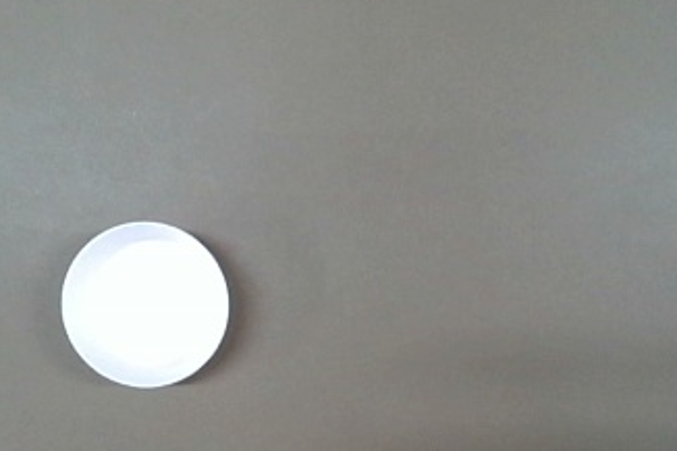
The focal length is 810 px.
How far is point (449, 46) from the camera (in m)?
0.612
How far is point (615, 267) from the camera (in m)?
0.626
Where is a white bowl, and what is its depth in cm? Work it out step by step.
Position in the image: (144, 285)
Edges: (63, 305), (229, 305)
Apparent span = 229 − 63 = 166 px
Real span ≈ 12.0 cm
Distance = focal length × real span ÷ apparent span = 810 × 12.0 ÷ 166 = 58.6 cm
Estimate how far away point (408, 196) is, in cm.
61.8
